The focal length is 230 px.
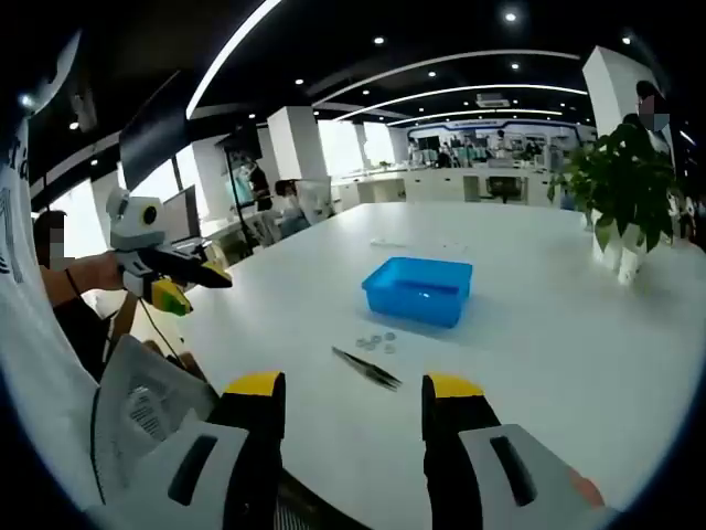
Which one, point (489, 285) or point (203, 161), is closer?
point (489, 285)

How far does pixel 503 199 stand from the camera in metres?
2.948

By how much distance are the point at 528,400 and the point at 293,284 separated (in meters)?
0.532

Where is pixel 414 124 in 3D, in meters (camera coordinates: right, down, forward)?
(1.509, -3.723, 5.010)

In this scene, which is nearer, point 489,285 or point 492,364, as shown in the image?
point 492,364

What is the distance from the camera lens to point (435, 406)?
0.071 m

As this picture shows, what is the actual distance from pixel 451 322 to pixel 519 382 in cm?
13.8

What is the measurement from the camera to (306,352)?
337mm

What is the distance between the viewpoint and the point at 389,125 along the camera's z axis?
5.097 metres

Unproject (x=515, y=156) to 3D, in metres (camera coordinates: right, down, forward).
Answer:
(3.533, -2.492, 3.784)

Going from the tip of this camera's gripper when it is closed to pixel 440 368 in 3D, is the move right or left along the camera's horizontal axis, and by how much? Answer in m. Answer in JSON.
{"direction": "right", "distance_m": 0.104}

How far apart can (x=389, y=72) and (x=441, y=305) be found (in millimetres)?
4064

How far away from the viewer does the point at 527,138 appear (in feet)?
12.675

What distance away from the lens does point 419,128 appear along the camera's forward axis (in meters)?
4.949

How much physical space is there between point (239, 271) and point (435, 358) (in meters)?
0.701

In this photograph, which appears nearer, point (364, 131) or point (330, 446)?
point (330, 446)

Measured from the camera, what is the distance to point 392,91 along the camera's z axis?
3.725 meters

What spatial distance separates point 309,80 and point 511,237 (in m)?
3.749

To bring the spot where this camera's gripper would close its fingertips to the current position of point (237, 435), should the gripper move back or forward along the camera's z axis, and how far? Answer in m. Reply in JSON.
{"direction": "back", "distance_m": 0.073}

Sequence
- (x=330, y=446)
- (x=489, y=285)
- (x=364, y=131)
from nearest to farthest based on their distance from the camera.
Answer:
1. (x=330, y=446)
2. (x=489, y=285)
3. (x=364, y=131)

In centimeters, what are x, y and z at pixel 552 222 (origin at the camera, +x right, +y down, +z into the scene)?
(71.4, -17.0, 60.8)

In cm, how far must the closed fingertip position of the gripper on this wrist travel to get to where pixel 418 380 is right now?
16.4

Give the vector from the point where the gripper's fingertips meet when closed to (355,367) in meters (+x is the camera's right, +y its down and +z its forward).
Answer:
(-0.004, 0.070, 0.170)

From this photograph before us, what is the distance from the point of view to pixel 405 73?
2935 mm

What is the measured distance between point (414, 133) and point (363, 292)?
5.811 m

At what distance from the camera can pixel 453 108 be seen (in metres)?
4.396

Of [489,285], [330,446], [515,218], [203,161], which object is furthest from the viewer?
[203,161]
